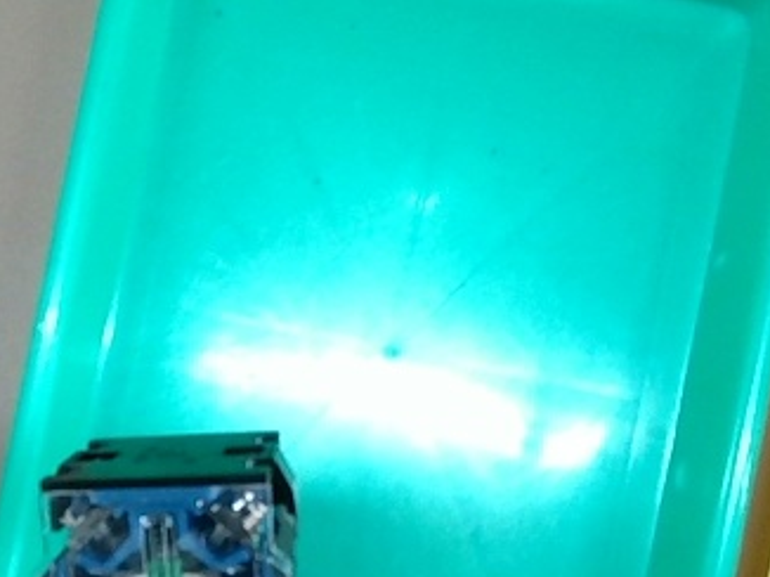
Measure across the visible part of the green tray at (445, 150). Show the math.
Real size ≈ 24.8 cm
Edge pixels: (47, 270), (763, 412)
Apparent size = √((763 − 47)² + (412 − 270)²) = 730 px
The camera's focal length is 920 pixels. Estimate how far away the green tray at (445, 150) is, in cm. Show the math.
Distance = focal length × real size ÷ apparent size = 920 × 24.8 ÷ 730 = 31.3 cm
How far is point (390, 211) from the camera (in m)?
0.34
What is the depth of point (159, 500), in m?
0.12
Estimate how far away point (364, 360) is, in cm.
33.7
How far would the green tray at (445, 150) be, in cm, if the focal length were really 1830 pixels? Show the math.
Distance = focal length × real size ÷ apparent size = 1830 × 24.8 ÷ 730 = 62.2 cm
